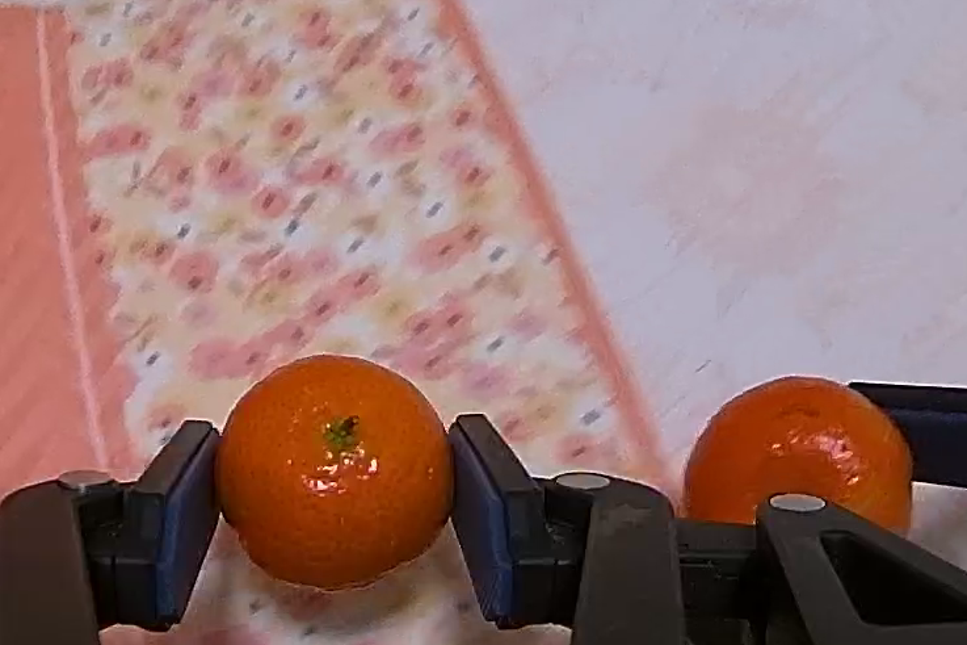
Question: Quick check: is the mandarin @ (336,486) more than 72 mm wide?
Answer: no

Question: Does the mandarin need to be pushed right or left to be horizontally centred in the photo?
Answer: right

